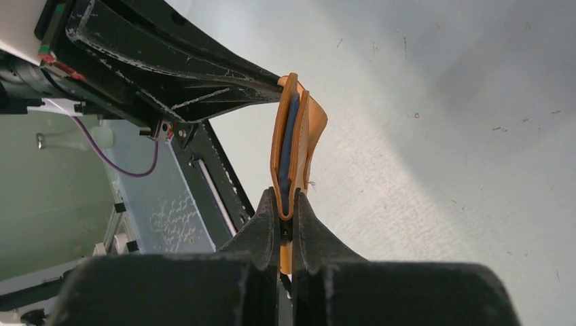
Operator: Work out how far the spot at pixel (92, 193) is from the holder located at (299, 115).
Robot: roughly 176.0cm
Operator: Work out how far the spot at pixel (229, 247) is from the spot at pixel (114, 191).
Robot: roughly 97.6cm
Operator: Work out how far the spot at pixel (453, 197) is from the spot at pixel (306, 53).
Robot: roughly 20.2cm
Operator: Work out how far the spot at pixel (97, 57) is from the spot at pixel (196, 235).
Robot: roughly 43.3cm
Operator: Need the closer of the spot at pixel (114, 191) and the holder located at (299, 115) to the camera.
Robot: the holder located at (299, 115)
